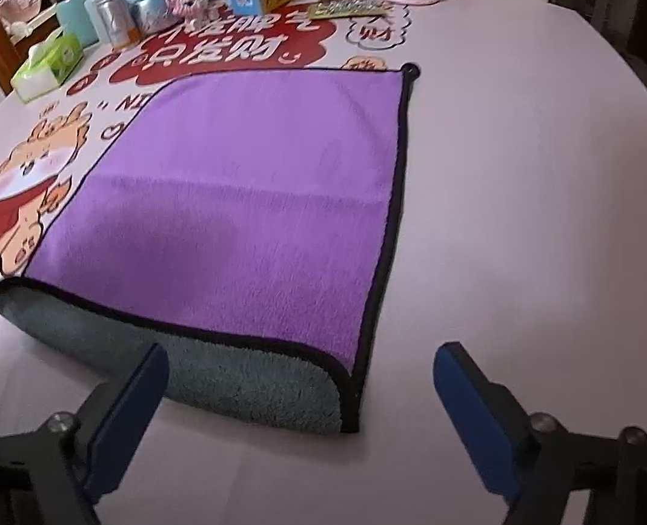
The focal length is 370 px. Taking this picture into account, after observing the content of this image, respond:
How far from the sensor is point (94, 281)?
236 mm

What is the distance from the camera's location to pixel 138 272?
23.8 centimetres

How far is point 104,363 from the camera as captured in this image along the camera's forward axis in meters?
0.196

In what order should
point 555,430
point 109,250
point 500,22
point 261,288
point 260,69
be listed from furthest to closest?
point 500,22
point 260,69
point 109,250
point 261,288
point 555,430

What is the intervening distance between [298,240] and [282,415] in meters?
0.113

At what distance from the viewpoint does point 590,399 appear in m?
0.167

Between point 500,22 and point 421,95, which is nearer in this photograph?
point 421,95

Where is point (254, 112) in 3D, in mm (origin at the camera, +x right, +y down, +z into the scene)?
(-64, -140, 323)

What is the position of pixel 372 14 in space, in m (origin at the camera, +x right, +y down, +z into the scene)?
(0.076, -0.354, 0.442)

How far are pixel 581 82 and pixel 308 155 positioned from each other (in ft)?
1.192

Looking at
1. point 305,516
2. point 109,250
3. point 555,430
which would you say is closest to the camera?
point 555,430

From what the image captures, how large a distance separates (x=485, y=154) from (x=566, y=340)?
0.161 metres

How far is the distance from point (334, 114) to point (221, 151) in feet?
0.341

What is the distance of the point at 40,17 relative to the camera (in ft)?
3.226

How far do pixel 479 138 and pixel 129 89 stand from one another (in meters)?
0.423

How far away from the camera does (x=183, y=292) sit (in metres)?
0.227

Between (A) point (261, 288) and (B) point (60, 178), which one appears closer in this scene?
(A) point (261, 288)

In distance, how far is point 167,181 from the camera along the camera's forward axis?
0.285 m

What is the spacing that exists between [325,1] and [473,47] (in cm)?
26.6

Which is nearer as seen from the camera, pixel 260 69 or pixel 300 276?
pixel 300 276

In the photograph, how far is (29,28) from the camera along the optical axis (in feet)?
3.031

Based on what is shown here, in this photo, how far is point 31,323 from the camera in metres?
0.210

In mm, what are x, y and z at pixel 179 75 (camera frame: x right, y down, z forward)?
(-179, -234, 397)
